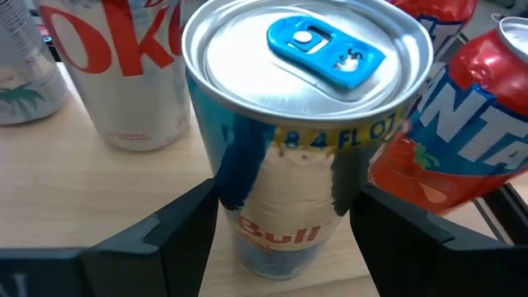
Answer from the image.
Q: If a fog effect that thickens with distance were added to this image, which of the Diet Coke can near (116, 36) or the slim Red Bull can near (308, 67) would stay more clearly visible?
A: the slim Red Bull can
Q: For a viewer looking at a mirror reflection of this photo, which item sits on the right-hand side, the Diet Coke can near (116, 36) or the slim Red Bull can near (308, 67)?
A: the Diet Coke can
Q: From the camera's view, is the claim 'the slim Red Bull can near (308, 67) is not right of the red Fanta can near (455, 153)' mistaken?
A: no
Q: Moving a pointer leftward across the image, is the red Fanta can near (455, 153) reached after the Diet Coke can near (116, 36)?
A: no
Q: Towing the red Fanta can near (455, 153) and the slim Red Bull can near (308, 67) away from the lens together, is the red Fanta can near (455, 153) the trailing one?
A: no
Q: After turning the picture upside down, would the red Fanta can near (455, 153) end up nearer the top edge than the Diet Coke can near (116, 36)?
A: yes
